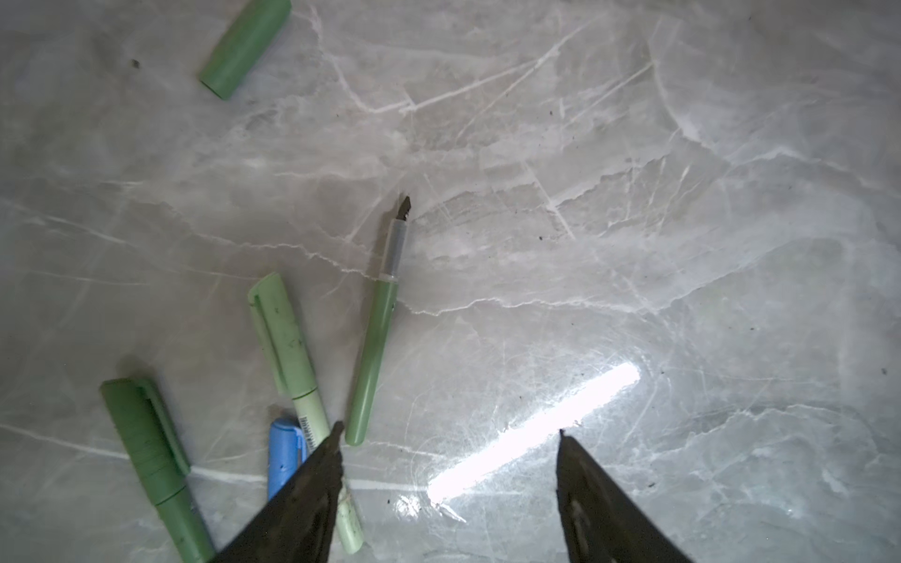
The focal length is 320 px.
In this wrist-cam shot, is the blue pen at (284,458) on the left or the right side of the fingers?
left
What horizontal-and-vertical displacement aligns the gripper with the loose dark green pen cap at (243,46) (millimetres)? Count right and up as positive.
[-99, +113]
Tell me the sideways distance I'd have to cover to line up with the pale green pen at (293,350). Give it in millimetres. Count right as positive.
-75
Is the uncapped dark green pen at (378,332) within a radius of 34 mm around the gripper fingertips?
No.
From the tips of the fingers, how far forward along the approach axis is the blue pen at (284,458) (millimetres)?
40
How far in the gripper's pointing direction does the loose dark green pen cap at (243,46) lie beyond the fingertips (millimetres)?
127
